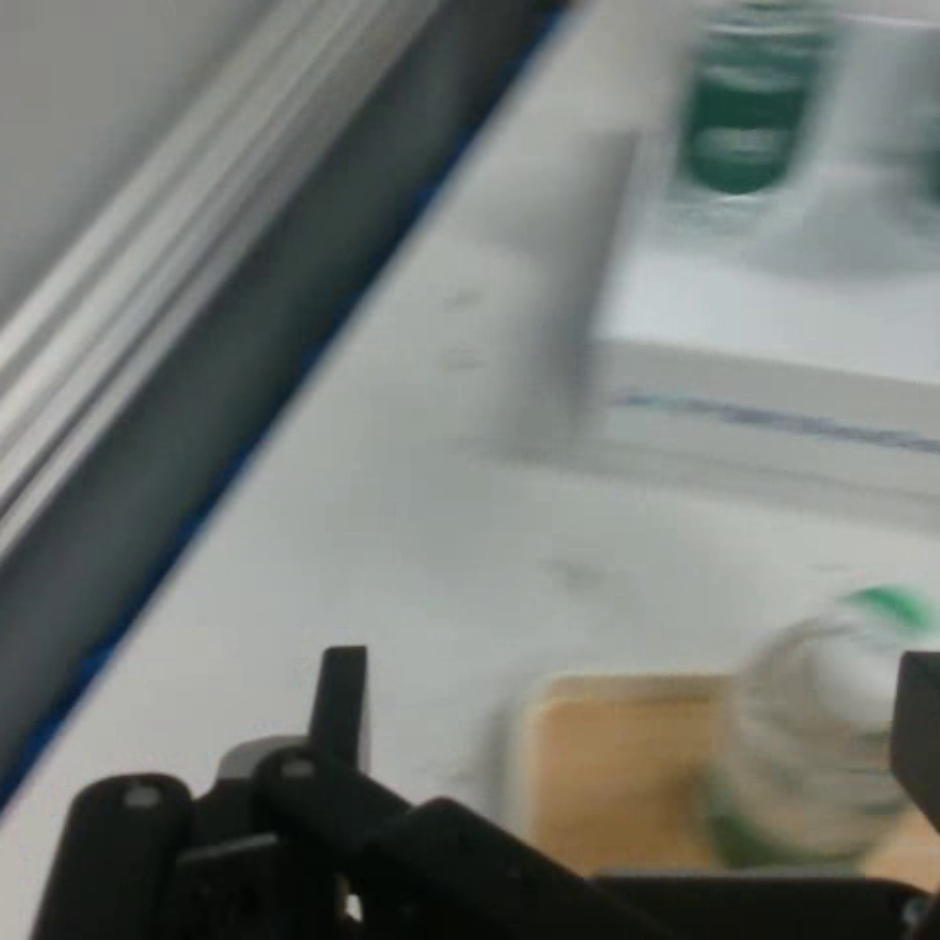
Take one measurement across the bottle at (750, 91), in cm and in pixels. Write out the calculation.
Real span ≈ 5.2 cm
Edge pixels: (691, 80), (806, 103)
Span in the image = √((806 − 691)² + (103 − 80)²) = 117 px
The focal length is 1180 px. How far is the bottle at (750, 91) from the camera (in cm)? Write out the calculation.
Depth = focal length × real span / span in the image = 1180 × 5.2 / 117 = 52.4 cm
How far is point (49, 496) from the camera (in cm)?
54.1
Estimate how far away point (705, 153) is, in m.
0.548
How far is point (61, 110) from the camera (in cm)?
57.3
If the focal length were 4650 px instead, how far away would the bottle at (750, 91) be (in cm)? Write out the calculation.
Depth = focal length × real span / span in the image = 4650 × 5.2 / 117 = 206.7 cm
